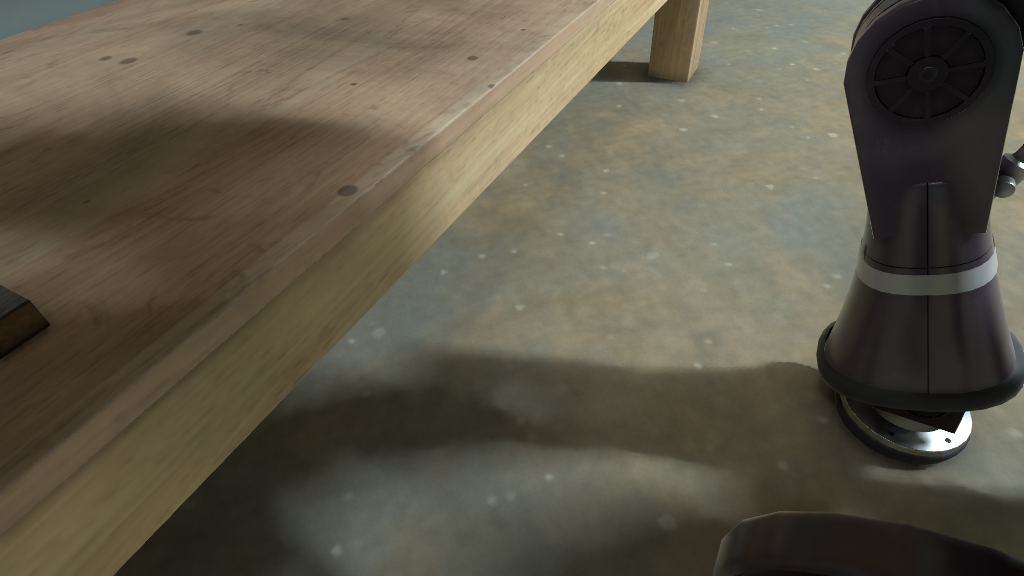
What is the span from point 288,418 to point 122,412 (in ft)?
0.958

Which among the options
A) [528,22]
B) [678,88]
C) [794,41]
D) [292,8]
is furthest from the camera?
[794,41]

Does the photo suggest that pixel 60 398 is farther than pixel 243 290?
No

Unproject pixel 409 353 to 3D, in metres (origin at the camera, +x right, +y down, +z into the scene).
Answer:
(-0.101, 0.064, 0.566)

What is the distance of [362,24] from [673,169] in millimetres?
443

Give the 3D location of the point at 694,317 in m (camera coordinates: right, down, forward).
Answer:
(0.185, 0.030, 0.582)

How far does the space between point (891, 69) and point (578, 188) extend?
1.509ft

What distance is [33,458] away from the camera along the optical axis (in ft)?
0.696

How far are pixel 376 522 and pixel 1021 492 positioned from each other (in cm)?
48.9

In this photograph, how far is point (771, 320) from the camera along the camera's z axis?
1.881ft

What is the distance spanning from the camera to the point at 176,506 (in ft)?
0.933

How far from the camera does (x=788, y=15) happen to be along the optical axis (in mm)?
1187

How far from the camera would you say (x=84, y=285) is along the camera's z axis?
283mm

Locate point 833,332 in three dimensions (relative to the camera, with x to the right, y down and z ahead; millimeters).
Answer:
(259, 36, 463)

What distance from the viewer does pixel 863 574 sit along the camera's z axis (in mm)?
99

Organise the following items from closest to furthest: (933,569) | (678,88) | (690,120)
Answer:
(933,569)
(690,120)
(678,88)

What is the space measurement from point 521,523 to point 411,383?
16.9 centimetres

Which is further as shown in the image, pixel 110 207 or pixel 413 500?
pixel 413 500

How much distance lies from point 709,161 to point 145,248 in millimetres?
694

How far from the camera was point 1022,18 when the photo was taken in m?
0.297

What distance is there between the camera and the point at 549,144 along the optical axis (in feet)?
2.788

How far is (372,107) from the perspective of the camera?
1.352ft

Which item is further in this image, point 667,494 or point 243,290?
point 667,494
